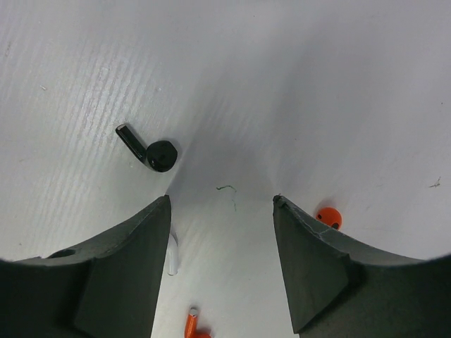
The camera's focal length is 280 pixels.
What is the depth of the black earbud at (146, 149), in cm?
13.8
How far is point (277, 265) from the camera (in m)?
0.170
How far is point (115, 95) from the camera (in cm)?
13.4
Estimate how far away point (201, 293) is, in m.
0.172
